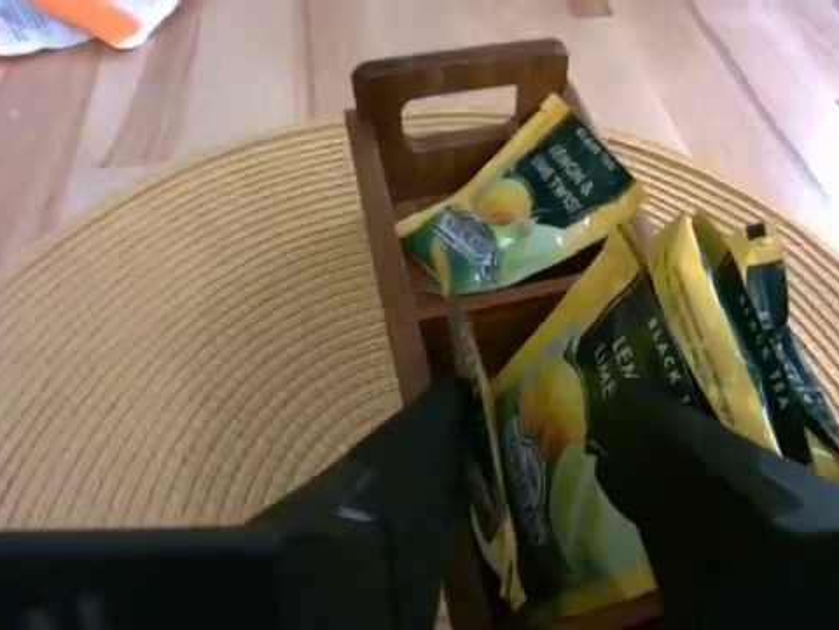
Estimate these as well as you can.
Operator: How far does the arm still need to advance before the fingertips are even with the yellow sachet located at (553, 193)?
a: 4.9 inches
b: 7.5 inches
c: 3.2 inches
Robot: c
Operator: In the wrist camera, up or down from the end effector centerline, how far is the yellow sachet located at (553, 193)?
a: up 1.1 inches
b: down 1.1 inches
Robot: a
